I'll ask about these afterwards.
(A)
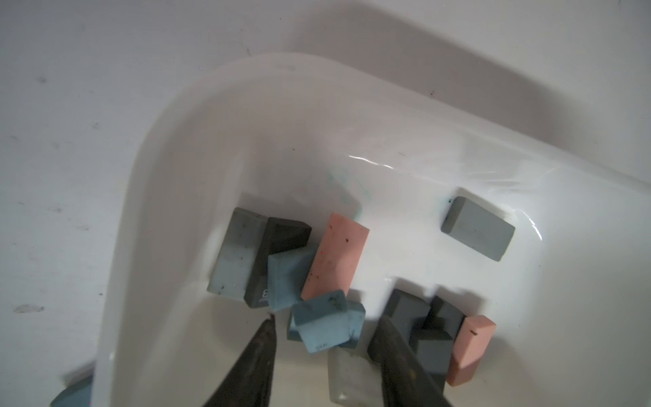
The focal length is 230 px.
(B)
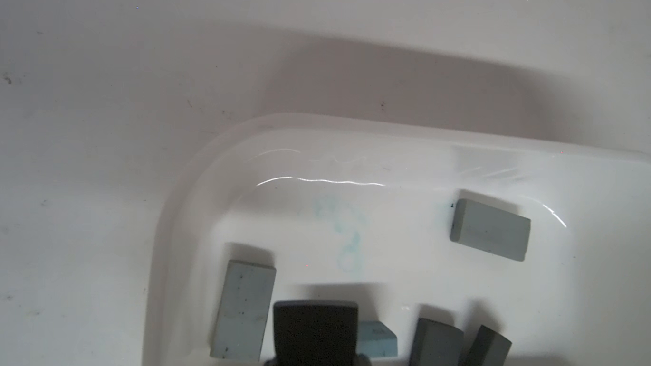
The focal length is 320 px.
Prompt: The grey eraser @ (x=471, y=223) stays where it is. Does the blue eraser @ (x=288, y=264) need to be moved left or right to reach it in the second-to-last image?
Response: right

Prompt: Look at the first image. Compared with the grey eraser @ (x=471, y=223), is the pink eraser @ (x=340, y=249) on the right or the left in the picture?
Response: left

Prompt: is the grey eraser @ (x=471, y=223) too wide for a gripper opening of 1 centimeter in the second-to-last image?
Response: yes

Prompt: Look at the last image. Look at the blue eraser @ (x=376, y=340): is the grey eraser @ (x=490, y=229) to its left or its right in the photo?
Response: right

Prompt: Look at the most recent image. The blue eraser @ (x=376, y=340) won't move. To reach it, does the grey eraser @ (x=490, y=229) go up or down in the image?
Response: down

